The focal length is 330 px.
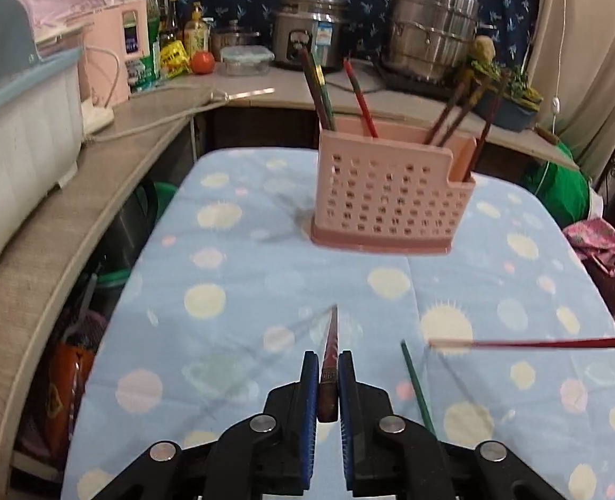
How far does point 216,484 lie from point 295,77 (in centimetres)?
97.8

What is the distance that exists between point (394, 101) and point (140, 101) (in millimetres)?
628

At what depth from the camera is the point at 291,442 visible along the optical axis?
0.073 meters

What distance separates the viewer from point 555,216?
924 millimetres

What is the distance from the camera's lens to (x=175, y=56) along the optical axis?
843mm

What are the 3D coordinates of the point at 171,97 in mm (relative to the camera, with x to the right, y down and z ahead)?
(-302, -340, 622)

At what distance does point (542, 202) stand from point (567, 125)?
0.557m

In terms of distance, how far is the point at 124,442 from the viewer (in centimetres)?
21.1

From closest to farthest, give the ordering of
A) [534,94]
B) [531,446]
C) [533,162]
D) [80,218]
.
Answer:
[531,446], [80,218], [534,94], [533,162]

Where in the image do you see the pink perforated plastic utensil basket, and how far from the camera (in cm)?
(391, 196), 34.7 cm

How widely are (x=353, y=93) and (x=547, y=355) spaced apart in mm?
736

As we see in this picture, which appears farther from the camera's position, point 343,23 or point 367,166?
point 343,23

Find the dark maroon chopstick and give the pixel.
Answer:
(330, 356)

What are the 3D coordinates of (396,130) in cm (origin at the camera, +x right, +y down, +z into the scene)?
(10.0, -14.0, 35.1)

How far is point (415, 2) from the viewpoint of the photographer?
2.261ft

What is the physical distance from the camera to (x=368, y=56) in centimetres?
114.0

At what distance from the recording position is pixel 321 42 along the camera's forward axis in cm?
84.3

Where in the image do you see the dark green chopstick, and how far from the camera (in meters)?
(416, 388), 0.267 meters

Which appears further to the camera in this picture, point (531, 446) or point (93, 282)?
point (93, 282)

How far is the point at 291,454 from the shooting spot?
0.225ft
